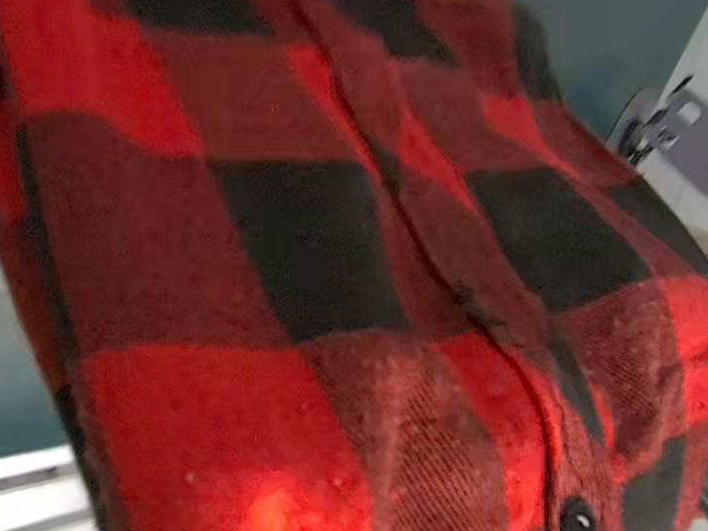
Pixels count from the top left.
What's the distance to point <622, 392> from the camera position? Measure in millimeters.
186

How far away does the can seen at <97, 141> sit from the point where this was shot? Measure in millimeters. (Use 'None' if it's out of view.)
None

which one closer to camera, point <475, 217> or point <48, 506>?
point <475, 217>

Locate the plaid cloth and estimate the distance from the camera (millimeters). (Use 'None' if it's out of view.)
<330, 255>, 148 mm

